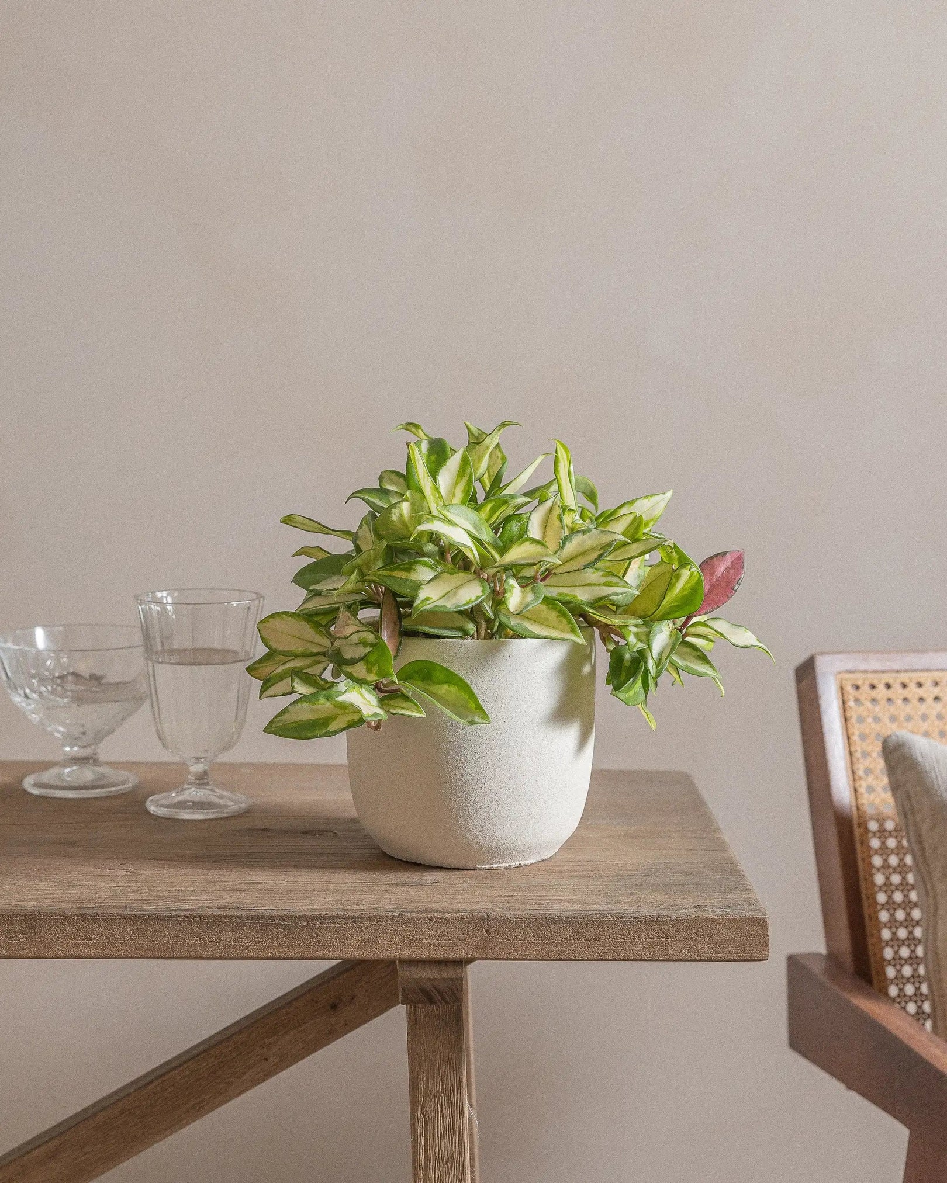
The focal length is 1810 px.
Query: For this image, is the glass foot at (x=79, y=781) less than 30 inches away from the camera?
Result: No.
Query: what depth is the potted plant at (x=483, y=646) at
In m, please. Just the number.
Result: 1.09
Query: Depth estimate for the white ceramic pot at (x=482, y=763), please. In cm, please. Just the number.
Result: 109
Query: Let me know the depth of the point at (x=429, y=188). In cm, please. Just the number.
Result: 173
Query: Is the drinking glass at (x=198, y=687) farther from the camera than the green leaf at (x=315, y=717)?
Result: Yes.
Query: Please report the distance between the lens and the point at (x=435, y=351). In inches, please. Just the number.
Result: 68
